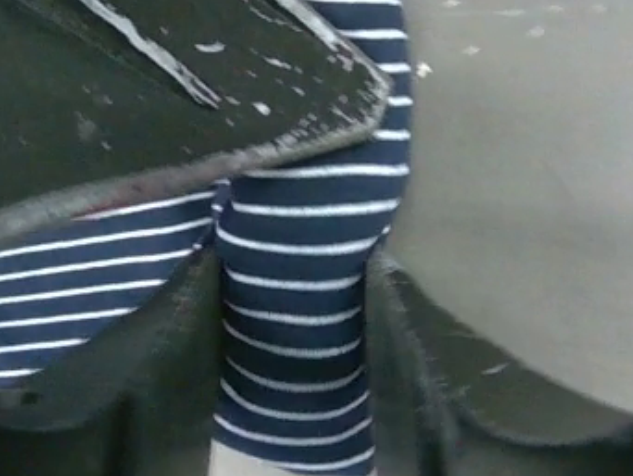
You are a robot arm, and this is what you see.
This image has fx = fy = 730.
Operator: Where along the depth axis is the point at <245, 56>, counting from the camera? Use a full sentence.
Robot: Seen from the camera, the point at <245, 56> lies at a depth of 10.9 cm.
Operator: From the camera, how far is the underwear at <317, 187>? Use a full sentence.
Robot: The estimated depth of the underwear at <317, 187> from the camera is 13.6 cm.
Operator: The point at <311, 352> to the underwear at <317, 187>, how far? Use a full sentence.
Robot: The 3D distance between the point at <311, 352> and the underwear at <317, 187> comes to 3.3 cm.
